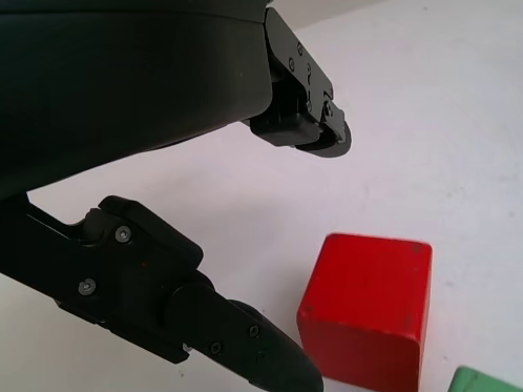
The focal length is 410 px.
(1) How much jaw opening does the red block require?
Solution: Somewhere near 5.0 cm.
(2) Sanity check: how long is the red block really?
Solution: It's 7.0 cm long.
